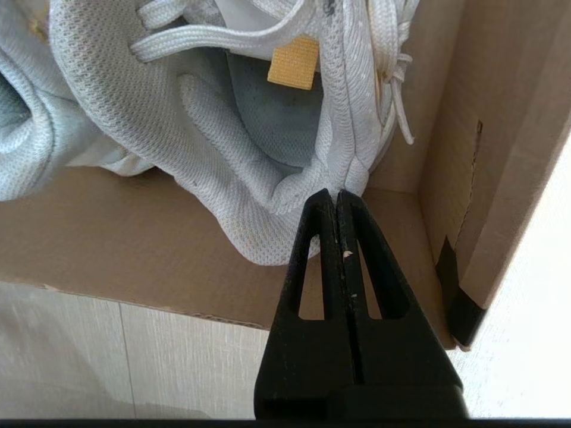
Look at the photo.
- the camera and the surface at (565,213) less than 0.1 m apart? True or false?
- false
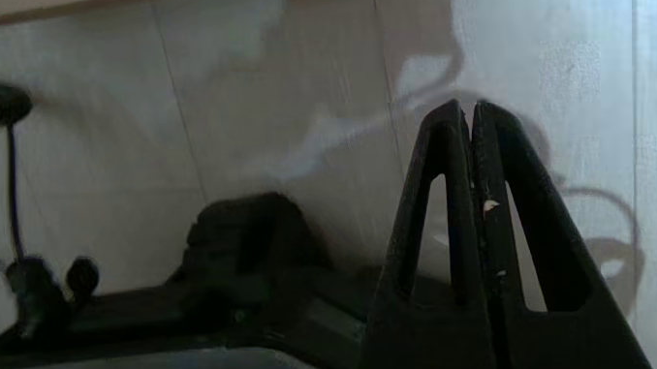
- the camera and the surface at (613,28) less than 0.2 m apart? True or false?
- false
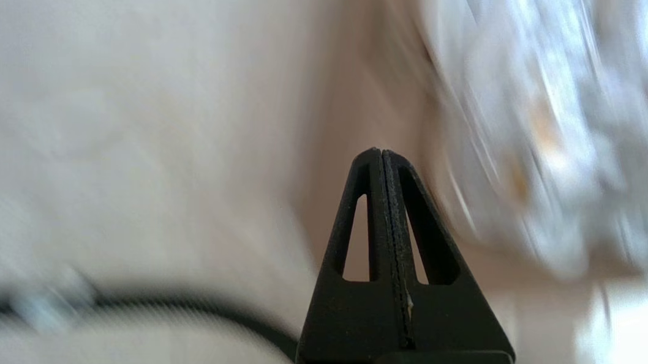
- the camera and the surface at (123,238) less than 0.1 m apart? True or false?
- false
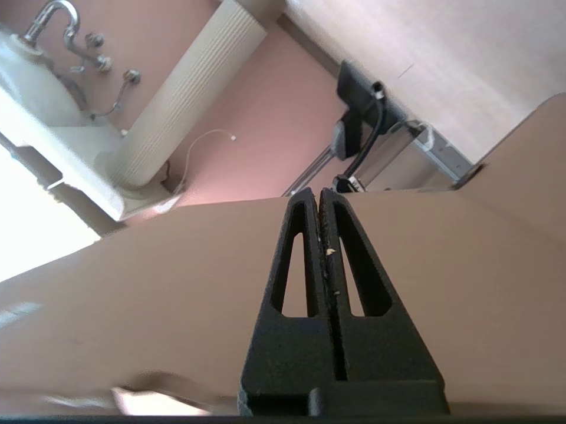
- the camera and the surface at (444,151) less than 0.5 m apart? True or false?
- false
